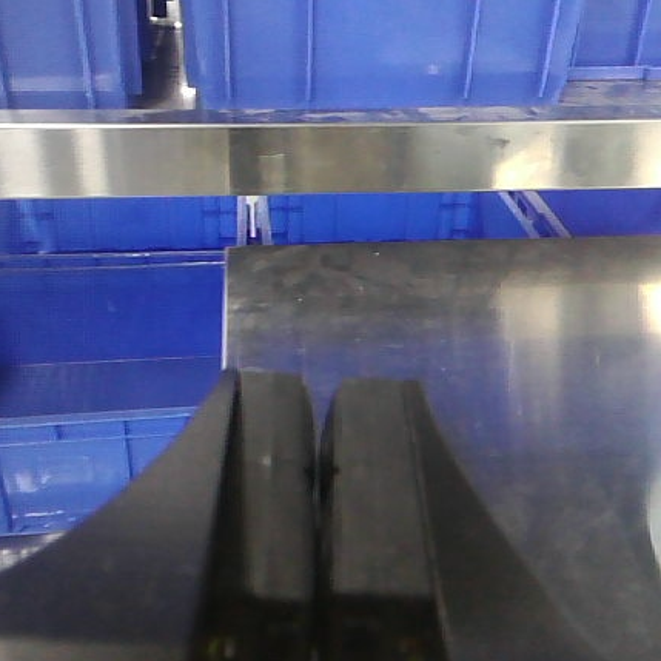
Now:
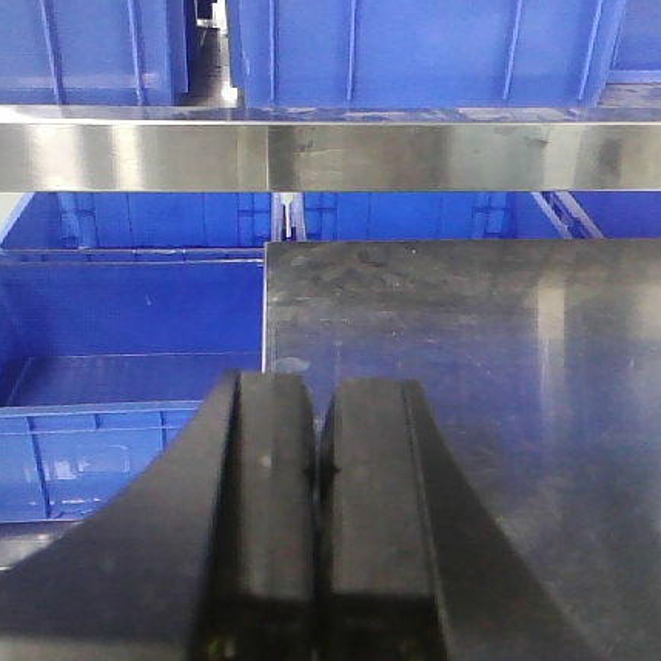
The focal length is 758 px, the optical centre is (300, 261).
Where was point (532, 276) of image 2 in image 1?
[496, 277]
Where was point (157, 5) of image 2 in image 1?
[109, 5]
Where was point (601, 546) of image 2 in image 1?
[569, 554]
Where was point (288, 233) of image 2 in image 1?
[253, 234]
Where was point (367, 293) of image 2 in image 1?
[330, 298]
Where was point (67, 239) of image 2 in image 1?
[25, 244]
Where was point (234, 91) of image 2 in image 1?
[192, 92]
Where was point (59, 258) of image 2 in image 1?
[17, 264]
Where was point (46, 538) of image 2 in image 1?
[10, 552]
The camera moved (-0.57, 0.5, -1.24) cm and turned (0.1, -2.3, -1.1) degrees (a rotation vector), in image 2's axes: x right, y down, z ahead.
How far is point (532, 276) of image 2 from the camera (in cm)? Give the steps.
Same point in image 1: (496, 277)
Lens distortion: small
Without the rotation = (496, 277) rotated by (-0.1, 2.3, 1.1) degrees = (528, 283)
Parallax in y = 283 - 276 = 7 px, too small to triangulate
Estimated depth ≈ 58.2 cm
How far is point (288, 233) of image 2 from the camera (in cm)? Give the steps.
Same point in image 1: (253, 234)
Lens distortion: small
Without the rotation = (253, 234) rotated by (-0.1, 2.3, 1.1) degrees = (284, 235)
Parallax in x = 284 - 288 = -4 px, too small to triangulate
Estimated depth ≈ 124.8 cm
